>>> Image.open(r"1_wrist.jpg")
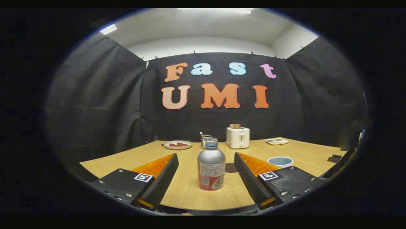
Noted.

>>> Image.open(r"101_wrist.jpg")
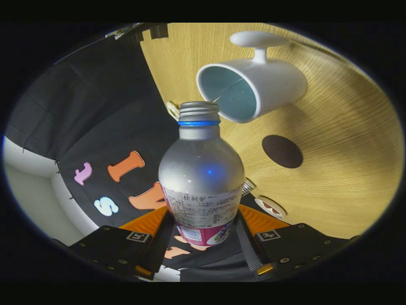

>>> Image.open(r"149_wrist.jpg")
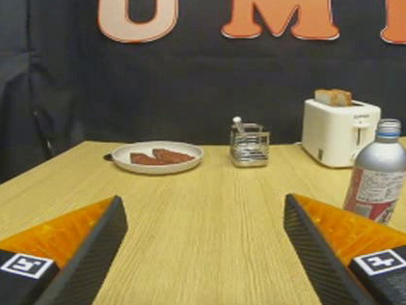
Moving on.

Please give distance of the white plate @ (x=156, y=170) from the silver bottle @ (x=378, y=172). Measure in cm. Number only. 40.7
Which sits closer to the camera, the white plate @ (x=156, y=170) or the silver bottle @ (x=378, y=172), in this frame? silver bottle
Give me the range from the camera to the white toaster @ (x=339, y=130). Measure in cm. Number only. 55.4
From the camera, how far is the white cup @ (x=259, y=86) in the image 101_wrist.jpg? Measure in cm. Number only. 7.5
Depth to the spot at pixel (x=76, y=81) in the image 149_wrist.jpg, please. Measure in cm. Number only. 84.5
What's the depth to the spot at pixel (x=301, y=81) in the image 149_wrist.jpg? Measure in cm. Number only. 77.5
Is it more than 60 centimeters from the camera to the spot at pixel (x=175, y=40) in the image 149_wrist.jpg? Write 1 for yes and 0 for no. 1
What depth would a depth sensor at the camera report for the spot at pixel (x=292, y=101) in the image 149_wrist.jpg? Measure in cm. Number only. 79.5
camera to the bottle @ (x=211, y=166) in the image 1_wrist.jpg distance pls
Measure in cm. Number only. 21.0
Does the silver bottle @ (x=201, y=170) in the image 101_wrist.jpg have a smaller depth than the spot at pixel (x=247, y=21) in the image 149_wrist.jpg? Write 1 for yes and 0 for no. 1
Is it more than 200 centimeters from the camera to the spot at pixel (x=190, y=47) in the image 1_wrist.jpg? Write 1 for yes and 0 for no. 0
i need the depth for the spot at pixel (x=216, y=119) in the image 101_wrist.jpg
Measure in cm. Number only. 8.5
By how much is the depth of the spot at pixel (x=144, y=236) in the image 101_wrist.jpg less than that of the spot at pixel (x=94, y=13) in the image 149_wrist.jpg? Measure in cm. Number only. 70.9
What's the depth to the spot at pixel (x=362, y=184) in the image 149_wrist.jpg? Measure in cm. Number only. 30.7
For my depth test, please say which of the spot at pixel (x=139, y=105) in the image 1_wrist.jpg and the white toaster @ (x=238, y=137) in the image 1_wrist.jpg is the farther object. spot at pixel (x=139, y=105) in the image 1_wrist.jpg
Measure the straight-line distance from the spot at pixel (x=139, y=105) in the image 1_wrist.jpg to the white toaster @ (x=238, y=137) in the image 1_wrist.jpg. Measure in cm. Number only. 91.9
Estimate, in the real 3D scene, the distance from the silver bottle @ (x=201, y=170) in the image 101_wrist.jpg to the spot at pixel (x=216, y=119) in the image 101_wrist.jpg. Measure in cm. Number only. 3.8
